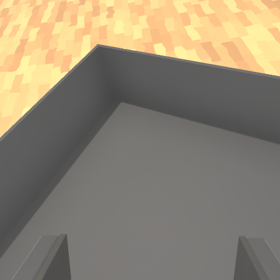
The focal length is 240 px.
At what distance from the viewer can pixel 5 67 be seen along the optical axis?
0.348 metres

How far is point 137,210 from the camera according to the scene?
0.603ft

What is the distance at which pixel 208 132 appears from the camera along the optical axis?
8.59 inches

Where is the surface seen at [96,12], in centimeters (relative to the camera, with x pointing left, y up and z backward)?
(7.2, 21.5, -41.6)

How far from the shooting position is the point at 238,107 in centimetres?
19.2

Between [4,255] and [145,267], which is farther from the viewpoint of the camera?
[4,255]

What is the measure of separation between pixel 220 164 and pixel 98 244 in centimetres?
11.1

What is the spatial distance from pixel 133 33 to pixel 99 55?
156mm

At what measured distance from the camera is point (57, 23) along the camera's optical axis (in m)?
0.409

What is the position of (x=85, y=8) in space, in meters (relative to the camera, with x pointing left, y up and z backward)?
(0.094, 0.226, -0.429)

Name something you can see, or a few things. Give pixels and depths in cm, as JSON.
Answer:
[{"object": "bin", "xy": [163, 173], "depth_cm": 20.0}]

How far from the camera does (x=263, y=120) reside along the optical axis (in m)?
0.189

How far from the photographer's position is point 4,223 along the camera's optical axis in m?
0.184

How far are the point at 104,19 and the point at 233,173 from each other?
1.073ft

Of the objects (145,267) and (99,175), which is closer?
(145,267)

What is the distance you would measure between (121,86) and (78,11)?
0.871ft

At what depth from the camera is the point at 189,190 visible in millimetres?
186
